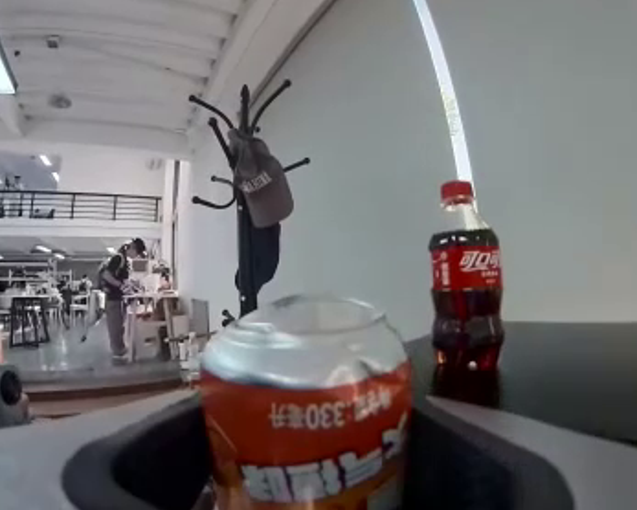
Q: The point at (496, 160) is how far from the camera, in cm? Roughly is fine.
A: 63
Q: From the camera, how far is the point at (250, 422), in cm? Roughly is fine.
A: 6
Q: Where in the image do you see the can, and how far from the camera (in cm)? Not visible? Then just say 'null'.
A: (307, 455), 6 cm
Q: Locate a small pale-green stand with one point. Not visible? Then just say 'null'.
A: null
Q: Point to the cola bottle. Not visible? Then just say 'null'.
A: (463, 277)
Q: How far does the coat stand at (246, 272) lie from the point of view of this shot, in cm? Roughly is fine. Not visible? Then just say 'null'.
A: 74
